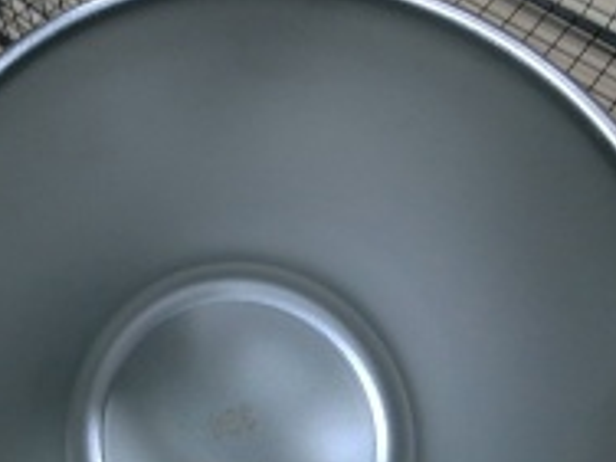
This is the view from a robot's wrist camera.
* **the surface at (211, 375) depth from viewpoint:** 4.1 in.
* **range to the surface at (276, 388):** 4.1 in.
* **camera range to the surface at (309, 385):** 4.1 in.
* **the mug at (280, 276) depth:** 4.2 in.
